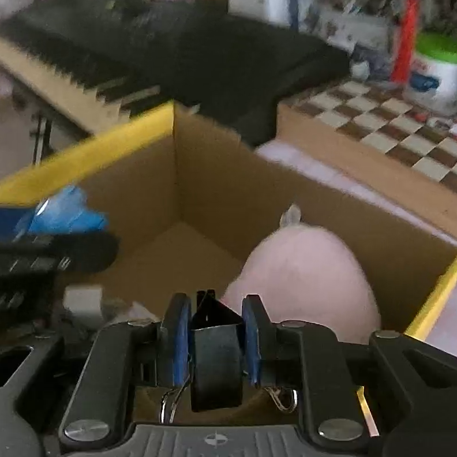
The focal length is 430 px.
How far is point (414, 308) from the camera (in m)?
0.227
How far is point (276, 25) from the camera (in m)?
0.640
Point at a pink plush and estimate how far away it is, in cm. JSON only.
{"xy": [304, 273], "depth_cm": 21.1}
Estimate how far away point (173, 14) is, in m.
0.740
